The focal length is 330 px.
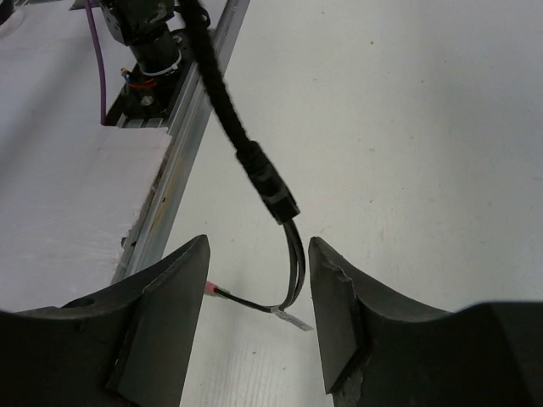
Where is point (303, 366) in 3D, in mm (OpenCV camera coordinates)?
(24, 121, 253)

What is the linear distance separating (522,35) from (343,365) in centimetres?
51.6

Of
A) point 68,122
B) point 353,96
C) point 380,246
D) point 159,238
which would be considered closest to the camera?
point 380,246

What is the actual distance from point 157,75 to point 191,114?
88 mm

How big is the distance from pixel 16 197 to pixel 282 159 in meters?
0.341

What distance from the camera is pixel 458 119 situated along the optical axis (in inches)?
14.13

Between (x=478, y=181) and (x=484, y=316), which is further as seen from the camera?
(x=478, y=181)

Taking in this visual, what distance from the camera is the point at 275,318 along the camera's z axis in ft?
0.908

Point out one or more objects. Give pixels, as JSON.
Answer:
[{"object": "cord", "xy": [254, 166]}]

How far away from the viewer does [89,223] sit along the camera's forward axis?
370 millimetres

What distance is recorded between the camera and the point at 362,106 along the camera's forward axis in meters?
0.396

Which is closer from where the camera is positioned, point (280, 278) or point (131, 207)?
point (280, 278)

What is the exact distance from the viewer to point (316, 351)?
25.7 cm

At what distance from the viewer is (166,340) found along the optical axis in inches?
3.65

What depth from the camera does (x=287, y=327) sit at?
10.68 inches

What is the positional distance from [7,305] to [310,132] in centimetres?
36.6

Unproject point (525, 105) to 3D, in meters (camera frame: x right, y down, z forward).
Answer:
(0.273, -0.111, 0.353)

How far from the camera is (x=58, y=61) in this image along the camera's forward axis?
0.600 metres
